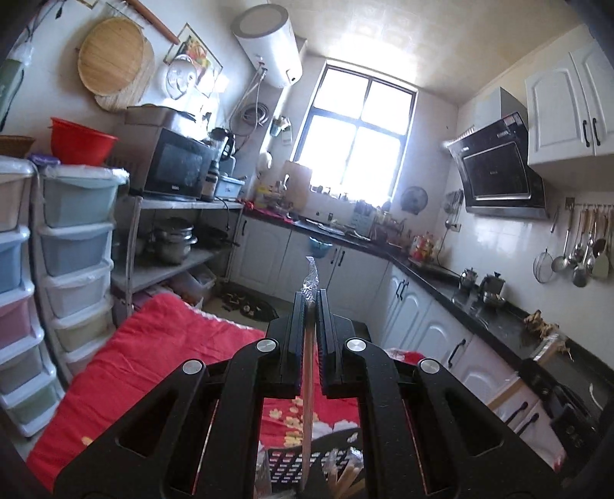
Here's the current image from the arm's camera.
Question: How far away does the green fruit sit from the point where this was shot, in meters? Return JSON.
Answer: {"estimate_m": null}

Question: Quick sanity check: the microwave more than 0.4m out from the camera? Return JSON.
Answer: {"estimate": true}

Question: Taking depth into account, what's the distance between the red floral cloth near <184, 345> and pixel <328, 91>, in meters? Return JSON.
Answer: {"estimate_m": 2.786}

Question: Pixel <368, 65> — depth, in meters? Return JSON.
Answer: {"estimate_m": 2.065}

